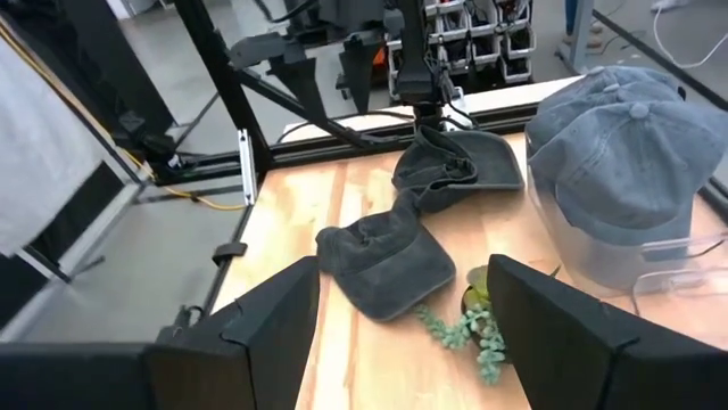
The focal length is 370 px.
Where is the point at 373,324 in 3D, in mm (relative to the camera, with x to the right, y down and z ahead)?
(11, 155, 485)

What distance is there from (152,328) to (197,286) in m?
0.255

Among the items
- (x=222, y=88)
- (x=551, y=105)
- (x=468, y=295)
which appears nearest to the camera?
(x=468, y=295)

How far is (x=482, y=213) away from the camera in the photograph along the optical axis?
58.6 cm

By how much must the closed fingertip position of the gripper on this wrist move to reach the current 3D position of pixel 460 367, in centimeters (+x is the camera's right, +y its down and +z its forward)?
(9.8, 16.5, 31.0)

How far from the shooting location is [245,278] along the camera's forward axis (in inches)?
23.45

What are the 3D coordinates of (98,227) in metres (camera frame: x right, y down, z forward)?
(-1.679, 0.127, 2.282)

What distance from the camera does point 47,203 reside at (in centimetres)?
201.3

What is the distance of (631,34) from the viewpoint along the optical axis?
2694mm

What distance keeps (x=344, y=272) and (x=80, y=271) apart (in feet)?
7.359

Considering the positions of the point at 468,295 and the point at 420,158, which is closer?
the point at 468,295

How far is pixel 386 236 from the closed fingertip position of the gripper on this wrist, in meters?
0.419

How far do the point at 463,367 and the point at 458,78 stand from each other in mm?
2291

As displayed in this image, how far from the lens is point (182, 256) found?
1965 mm

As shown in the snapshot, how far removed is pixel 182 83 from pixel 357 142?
3.757m

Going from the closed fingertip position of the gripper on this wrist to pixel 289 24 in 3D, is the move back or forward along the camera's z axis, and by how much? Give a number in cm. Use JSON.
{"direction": "forward", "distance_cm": 25.2}

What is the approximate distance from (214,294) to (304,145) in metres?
0.383

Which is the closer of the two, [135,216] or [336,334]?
[336,334]

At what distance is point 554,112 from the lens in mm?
458

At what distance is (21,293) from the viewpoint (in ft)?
6.201

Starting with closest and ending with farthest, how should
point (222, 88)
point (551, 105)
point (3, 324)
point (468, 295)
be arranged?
point (468, 295)
point (551, 105)
point (222, 88)
point (3, 324)

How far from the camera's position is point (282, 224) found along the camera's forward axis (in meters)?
0.674

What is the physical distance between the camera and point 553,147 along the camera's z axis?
0.414m

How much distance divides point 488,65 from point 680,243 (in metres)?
2.190

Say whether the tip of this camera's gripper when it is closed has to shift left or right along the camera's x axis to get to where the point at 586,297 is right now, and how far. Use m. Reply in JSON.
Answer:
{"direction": "right", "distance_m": 0.034}

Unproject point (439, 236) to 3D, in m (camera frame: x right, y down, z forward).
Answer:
(0.116, 0.046, 0.572)

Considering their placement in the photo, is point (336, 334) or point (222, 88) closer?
point (336, 334)
